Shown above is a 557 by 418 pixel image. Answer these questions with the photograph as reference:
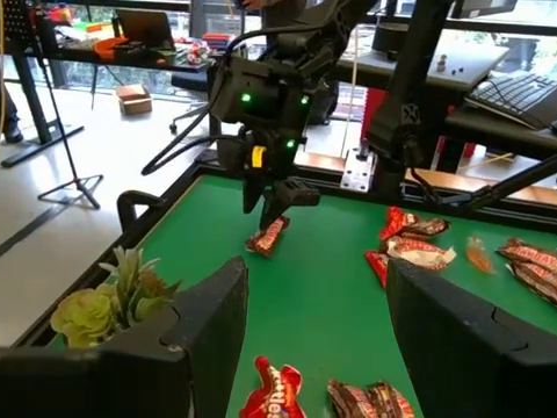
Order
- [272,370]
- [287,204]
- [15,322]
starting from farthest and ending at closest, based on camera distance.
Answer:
1. [15,322]
2. [287,204]
3. [272,370]

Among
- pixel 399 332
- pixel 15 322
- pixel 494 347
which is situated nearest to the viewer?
pixel 494 347

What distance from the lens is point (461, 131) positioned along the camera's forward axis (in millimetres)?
929

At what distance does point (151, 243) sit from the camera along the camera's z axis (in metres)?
0.560

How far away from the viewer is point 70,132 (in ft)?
9.538

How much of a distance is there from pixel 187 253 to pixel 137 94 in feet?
10.549

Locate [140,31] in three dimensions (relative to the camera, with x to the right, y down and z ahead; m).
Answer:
(-0.738, -0.947, 1.994)

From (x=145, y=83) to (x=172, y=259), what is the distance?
132.13 inches

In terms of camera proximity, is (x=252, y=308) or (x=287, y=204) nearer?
(x=252, y=308)

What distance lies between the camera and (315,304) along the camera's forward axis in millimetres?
475

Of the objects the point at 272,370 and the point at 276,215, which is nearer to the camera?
the point at 272,370

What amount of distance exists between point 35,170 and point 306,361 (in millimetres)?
2668

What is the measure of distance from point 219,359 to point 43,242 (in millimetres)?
2142

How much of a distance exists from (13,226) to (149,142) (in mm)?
1209

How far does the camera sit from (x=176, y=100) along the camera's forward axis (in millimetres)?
3534

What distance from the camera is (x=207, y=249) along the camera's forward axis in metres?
0.557

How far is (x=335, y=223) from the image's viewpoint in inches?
24.59

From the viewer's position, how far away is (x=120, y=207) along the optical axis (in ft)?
2.048

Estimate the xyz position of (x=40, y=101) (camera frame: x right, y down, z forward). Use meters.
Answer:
(-1.693, -0.760, 2.616)

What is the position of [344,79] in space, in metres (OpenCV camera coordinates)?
(0.179, -0.355, 1.039)

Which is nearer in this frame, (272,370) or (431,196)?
(272,370)

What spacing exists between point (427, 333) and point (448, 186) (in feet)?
2.360

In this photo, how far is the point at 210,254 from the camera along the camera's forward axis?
0.544 metres
